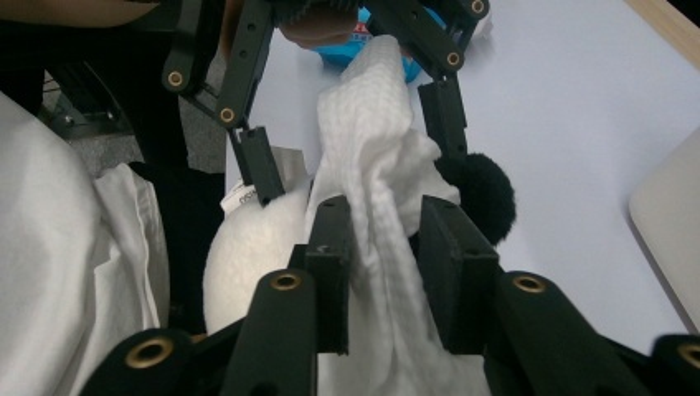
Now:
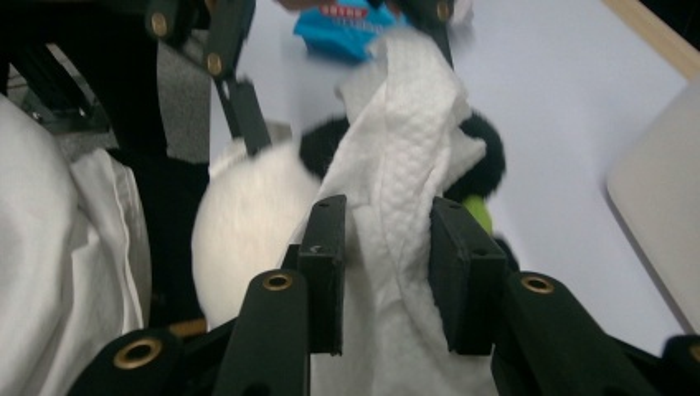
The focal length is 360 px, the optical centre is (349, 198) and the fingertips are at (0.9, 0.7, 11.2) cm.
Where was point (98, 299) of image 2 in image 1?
[118, 313]
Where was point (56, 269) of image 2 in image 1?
[81, 285]
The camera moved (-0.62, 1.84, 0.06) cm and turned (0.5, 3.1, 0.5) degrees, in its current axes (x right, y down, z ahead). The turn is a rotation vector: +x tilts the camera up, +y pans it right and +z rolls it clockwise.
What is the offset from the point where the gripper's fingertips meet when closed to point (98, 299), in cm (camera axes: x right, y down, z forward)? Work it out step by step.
Same point in image 1: (118, 313)
Lens distortion: small
With the camera's turn undone = (118, 313) rotated by (-0.5, -3.1, -0.5) degrees = (90, 323)
Disparity in y = 323 - 299 = 24 px
Pixels from centre = 323 - 198 = 125 px
Depth = (focal length × move down - pixels from centre × move ahead) / disparity = (360 × 1.84 - 125 × 0.06) / 24 = (662.4 - 7.5) / 24 = 654.9 / 24 = 27.3 cm
Right of the camera ≈ -19.4 cm
Down from the camera ≈ 7.8 cm
Offset = (right, down, depth) - fingertips = (-19.4, 7.8, 27.3) - (0.9, 0.7, 11.2) = (-20.3, 7.1, 16.1) cm
Would closing now pinch that exact spot? no
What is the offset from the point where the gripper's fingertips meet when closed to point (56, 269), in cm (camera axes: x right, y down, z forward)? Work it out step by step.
Same point in image 1: (81, 285)
Lens distortion: small
With the camera's turn undone = (81, 285) rotated by (-0.5, -3.1, -0.5) degrees = (50, 295)
Disparity in y = 295 - 269 = 26 px
Pixels from centre = 295 - 198 = 97 px
Depth = (focal length × move down - pixels from centre × move ahead) / disparity = (360 × 1.84 - 97 × 0.06) / 26 = (662.4 - 5.82) / 26 = 656.58 / 26 = 25.3 cm
Right of the camera ≈ -20.9 cm
Down from the camera ≈ 5.1 cm
Offset = (right, down, depth) - fingertips = (-20.9, 5.1, 25.3) - (0.9, 0.7, 11.2) = (-21.8, 4.4, 14.1) cm
Would closing now pinch that exact spot? no
